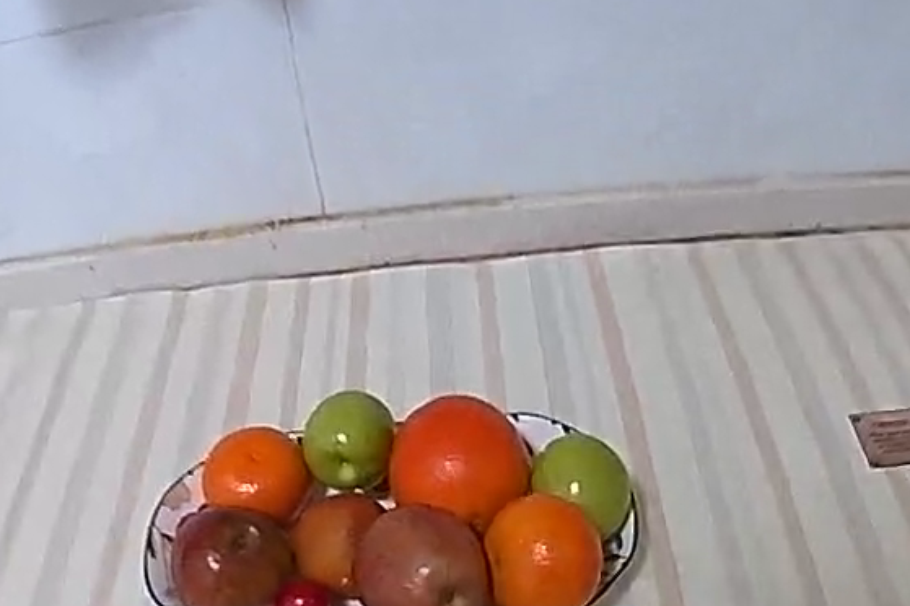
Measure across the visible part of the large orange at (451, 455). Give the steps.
True size ~ 7.5 cm
Opposite edges: (395, 438), (530, 479)
Size in the image = sqrt((530 - 395)**2 + (479 - 438)**2) = 141 px
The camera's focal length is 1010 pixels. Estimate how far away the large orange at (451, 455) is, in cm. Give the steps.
Depth = focal length * true size / size in the image = 1010 * 7.5 / 141 = 53.7 cm
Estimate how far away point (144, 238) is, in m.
0.791
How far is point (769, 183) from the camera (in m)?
0.730
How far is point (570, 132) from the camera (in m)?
0.717
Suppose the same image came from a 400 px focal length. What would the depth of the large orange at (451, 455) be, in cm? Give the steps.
Depth = focal length * true size / size in the image = 400 * 7.5 / 141 = 21.3 cm
